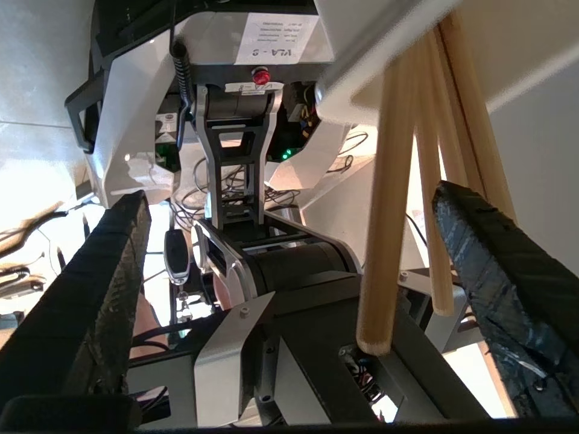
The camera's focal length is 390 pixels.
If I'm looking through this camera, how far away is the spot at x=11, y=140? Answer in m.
0.939 meters
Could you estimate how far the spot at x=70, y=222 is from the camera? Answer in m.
1.388 meters
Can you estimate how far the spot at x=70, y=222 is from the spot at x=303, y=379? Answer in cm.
129.5 centimeters
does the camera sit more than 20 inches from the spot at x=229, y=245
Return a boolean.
true
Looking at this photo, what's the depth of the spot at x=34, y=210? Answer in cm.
129.2 centimeters
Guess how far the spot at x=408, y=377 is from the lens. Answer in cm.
41.2 centimeters
